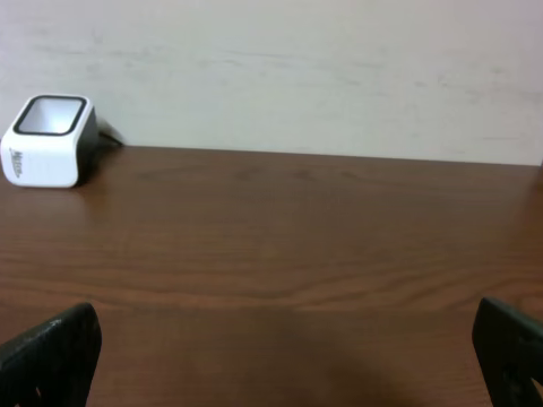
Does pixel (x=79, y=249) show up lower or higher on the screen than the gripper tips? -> Higher
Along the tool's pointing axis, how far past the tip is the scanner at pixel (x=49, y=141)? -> Around 13.8 in
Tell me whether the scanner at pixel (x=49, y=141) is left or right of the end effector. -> Left
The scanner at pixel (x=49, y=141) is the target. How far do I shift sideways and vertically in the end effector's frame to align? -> 10.9 in left; 1.7 in down
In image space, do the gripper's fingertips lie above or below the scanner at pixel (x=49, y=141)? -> Below
